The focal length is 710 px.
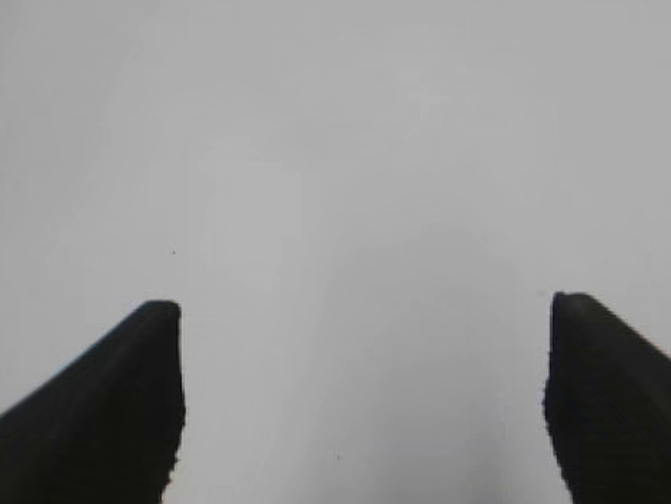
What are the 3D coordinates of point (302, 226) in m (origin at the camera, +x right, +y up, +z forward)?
(-0.020, 0.016, 0.439)

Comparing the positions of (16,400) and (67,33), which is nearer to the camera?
(16,400)

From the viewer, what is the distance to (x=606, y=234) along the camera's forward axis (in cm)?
43.7

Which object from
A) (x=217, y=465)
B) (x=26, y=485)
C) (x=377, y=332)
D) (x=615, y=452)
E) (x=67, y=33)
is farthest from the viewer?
(x=67, y=33)

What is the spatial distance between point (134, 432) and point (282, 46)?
18.49 inches

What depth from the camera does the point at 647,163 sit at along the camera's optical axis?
47.0 cm

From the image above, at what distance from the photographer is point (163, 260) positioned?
1.392 feet

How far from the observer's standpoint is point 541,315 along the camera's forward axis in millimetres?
405

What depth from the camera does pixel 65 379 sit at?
0.094 m

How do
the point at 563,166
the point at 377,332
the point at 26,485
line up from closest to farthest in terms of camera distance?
1. the point at 26,485
2. the point at 377,332
3. the point at 563,166

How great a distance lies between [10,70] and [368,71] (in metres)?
0.255

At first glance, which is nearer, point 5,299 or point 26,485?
point 26,485

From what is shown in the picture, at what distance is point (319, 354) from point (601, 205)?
0.207 meters

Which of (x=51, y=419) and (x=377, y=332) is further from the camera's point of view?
(x=377, y=332)

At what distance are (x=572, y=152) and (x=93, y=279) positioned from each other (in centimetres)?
31.7

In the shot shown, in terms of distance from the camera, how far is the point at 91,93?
19.80 inches

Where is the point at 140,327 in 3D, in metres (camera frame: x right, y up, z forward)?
(-0.028, -0.011, 0.107)

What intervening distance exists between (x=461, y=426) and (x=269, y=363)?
0.106 m

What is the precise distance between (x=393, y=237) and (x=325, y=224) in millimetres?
43

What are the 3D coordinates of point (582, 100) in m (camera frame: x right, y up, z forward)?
(0.180, 0.111, 0.504)

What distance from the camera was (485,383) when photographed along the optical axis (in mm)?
383

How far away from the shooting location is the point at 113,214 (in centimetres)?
44.3

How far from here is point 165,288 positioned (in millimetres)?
414
